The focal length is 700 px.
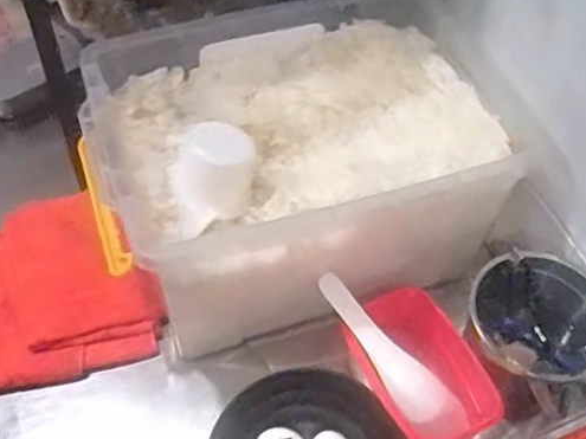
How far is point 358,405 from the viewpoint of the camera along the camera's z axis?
0.675 m

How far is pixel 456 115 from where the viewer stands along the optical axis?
0.741 metres

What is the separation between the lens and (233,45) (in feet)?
2.535

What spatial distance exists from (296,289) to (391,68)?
28.1 centimetres

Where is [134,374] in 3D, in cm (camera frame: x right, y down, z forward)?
(-17.2, 16.8, 75.3)

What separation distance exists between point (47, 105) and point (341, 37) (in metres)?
0.420

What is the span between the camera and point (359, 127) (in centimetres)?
78.6

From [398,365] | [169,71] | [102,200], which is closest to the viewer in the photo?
[102,200]

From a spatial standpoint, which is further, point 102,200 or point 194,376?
point 194,376

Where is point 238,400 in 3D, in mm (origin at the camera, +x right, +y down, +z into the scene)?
(-52, 173, 664)

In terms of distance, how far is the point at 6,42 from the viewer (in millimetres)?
1037

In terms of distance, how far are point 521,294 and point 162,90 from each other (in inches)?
17.06

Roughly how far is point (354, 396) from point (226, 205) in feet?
0.738

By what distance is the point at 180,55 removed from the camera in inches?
29.83

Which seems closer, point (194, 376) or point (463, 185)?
point (463, 185)

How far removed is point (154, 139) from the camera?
72.3 cm

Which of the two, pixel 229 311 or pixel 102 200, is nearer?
pixel 102 200

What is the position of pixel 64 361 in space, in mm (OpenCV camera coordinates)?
(-244, 152, 742)

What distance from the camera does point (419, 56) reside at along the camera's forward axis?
2.572 feet

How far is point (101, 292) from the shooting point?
0.767 metres

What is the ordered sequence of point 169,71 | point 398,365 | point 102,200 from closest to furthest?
point 102,200
point 398,365
point 169,71

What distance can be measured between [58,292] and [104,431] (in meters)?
0.165

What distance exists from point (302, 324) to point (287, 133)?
0.688 ft
